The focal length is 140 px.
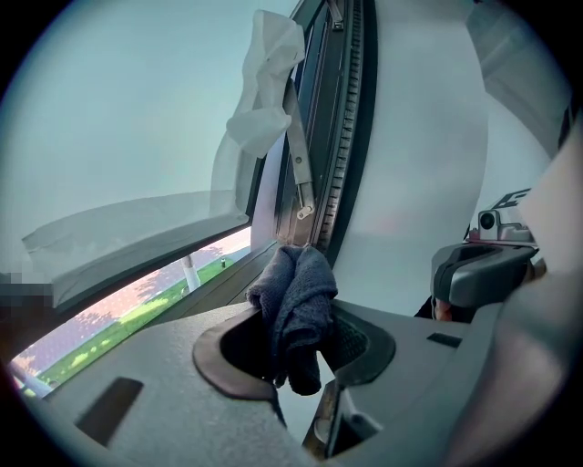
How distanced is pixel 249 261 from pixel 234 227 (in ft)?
0.22

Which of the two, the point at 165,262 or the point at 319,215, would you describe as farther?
the point at 319,215

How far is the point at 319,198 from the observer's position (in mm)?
215

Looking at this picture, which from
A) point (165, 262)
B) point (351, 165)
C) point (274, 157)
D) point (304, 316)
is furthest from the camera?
point (274, 157)

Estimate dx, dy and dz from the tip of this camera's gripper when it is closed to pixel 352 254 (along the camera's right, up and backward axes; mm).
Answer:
(123, 3, -168)

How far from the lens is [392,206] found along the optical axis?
21.6 centimetres

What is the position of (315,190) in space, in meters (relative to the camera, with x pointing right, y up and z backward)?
(0.041, 0.072, -0.230)

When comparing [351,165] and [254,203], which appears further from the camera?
[254,203]

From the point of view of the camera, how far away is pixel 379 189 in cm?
21.8

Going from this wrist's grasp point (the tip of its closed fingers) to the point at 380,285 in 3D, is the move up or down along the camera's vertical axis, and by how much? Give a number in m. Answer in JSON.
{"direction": "down", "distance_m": 0.068}

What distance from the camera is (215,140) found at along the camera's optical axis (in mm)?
168

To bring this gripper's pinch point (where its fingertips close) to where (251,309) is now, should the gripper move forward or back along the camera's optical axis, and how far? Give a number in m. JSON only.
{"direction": "back", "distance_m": 0.036}

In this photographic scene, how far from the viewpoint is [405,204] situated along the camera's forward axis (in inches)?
7.99

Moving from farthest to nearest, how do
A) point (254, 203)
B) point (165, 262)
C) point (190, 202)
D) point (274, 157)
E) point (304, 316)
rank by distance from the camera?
1. point (274, 157)
2. point (254, 203)
3. point (190, 202)
4. point (165, 262)
5. point (304, 316)

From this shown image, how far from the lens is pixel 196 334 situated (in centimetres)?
4.9

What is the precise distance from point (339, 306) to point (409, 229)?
0.24 meters

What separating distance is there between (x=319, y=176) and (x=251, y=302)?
0.689ft

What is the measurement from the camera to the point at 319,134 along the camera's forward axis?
200 mm

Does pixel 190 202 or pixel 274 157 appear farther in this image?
pixel 274 157

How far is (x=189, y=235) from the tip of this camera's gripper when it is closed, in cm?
18.0

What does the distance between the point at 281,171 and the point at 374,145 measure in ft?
0.60

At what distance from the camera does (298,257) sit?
0.328ft

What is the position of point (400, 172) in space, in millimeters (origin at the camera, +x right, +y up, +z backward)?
(189, 103, -193)

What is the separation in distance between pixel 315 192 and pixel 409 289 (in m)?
0.29

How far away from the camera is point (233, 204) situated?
0.858 ft

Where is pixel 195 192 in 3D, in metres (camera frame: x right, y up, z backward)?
(-0.149, 0.060, -0.184)

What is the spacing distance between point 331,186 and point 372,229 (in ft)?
0.40
